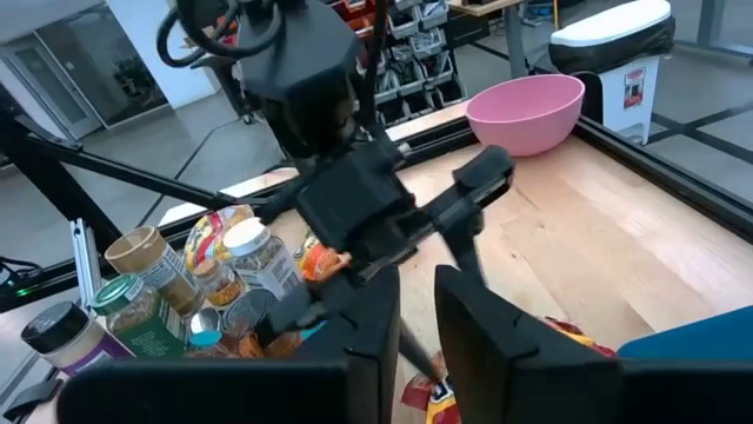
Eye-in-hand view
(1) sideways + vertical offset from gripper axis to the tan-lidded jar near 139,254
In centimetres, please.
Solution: 27.5 centimetres left; 13.4 centimetres down.
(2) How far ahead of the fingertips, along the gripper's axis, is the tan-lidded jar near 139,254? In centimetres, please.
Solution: 27.9 centimetres.
